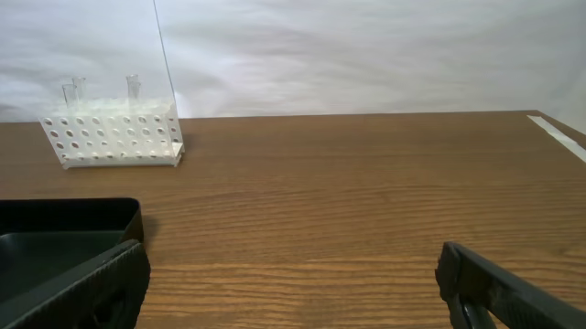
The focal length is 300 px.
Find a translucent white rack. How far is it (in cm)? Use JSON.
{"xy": [104, 132], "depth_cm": 44.2}
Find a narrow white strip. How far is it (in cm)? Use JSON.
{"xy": [562, 138], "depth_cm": 53.6}
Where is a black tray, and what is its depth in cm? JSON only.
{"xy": [64, 236], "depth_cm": 34.2}
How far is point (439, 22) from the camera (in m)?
0.542
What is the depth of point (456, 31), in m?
0.552
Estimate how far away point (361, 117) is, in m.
0.621
